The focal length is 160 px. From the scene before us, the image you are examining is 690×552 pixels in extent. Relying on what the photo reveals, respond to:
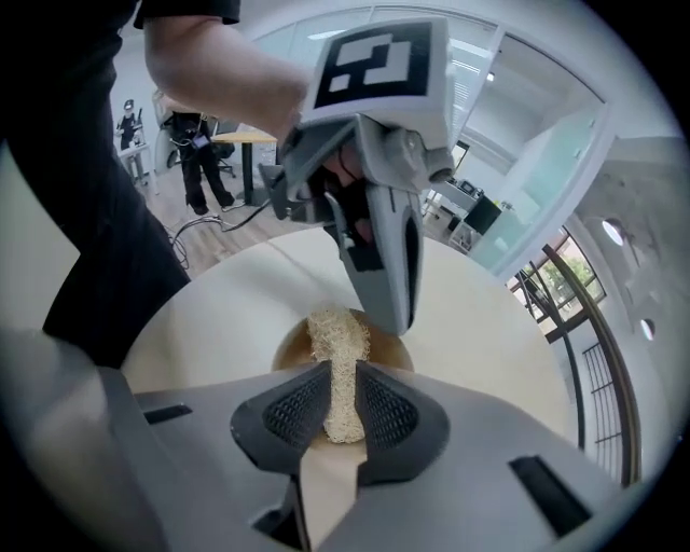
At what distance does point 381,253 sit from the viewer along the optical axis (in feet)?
0.286

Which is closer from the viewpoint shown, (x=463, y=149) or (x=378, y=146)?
(x=378, y=146)

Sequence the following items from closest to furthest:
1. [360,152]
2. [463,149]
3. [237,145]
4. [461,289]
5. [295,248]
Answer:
[360,152], [295,248], [461,289], [237,145], [463,149]

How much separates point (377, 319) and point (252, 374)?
5.32 inches

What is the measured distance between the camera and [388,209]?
0.080 m

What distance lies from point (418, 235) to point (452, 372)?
19.7 centimetres

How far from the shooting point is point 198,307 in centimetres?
15.5

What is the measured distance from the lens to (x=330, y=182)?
0.311ft

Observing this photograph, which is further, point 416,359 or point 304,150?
point 416,359

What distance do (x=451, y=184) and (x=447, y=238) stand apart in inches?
35.80

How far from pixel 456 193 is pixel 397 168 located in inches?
119.57

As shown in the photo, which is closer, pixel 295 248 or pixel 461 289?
pixel 295 248

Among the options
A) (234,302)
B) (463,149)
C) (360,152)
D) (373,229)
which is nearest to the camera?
(360,152)

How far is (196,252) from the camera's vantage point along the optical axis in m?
1.044

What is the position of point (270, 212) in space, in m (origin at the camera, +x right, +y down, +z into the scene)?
(-0.823, -0.737, 1.593)

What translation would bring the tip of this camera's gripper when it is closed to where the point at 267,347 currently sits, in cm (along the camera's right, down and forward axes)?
(-7.7, 1.9, 5.1)

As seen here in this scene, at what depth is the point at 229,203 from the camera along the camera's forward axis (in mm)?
1497

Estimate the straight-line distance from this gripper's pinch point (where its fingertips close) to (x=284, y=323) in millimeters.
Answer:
97

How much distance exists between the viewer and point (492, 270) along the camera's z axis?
3.812 ft

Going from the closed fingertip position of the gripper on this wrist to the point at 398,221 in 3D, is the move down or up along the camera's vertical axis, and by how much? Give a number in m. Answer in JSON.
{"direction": "up", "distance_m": 0.088}

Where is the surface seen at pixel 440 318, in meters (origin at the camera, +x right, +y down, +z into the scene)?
(0.157, 0.063, 0.243)

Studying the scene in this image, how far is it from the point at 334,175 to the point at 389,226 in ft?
0.155

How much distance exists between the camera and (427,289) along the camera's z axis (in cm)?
28.3

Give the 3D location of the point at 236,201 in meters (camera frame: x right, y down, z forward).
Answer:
(-1.268, -0.927, 1.564)

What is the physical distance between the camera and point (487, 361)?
0.208 m

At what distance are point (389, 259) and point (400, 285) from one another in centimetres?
2.1

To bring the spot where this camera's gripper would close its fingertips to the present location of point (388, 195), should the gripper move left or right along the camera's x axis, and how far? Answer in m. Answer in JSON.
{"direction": "right", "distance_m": 0.030}
